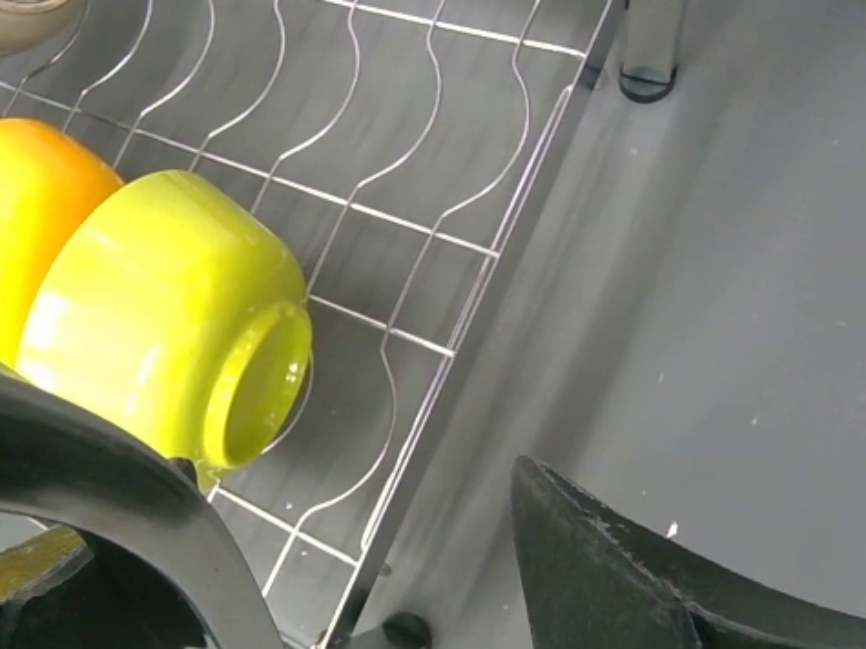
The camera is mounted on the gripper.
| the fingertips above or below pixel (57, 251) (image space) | below |
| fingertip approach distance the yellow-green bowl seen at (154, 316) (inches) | 2.2 |
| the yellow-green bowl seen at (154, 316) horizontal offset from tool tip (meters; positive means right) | -0.055 |
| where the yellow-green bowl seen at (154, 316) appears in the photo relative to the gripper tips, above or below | above |
